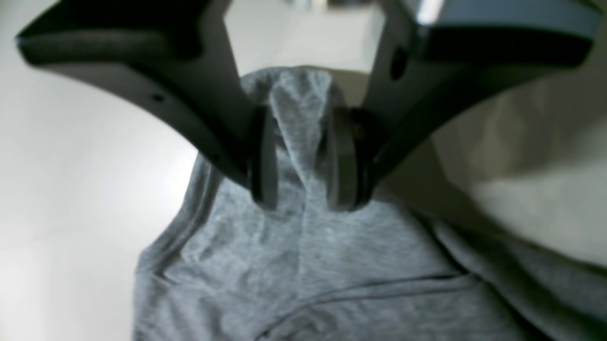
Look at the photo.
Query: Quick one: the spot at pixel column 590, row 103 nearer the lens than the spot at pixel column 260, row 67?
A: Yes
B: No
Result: A
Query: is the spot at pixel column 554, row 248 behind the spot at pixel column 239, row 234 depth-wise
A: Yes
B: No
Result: B
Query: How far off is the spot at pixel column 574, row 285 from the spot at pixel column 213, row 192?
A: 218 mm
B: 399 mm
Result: A
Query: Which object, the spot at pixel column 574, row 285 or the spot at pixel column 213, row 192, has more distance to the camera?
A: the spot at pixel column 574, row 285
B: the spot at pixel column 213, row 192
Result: B
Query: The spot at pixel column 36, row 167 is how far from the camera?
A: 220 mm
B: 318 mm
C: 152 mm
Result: B
